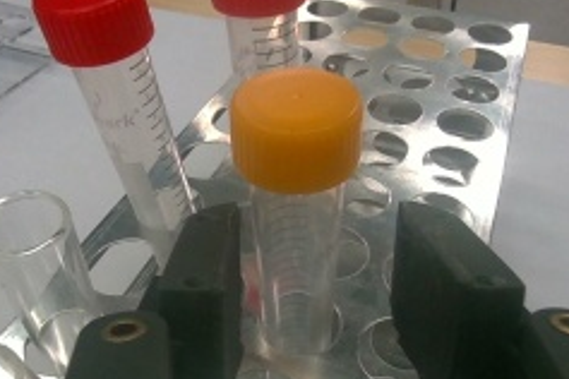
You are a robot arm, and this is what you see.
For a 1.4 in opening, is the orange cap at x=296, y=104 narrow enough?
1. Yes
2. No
1. Yes
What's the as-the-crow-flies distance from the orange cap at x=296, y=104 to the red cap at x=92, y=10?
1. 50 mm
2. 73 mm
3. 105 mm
1. 50 mm
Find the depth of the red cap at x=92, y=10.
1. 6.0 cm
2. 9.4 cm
2. 9.4 cm
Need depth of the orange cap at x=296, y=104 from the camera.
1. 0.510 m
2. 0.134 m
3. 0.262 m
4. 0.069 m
4. 0.069 m
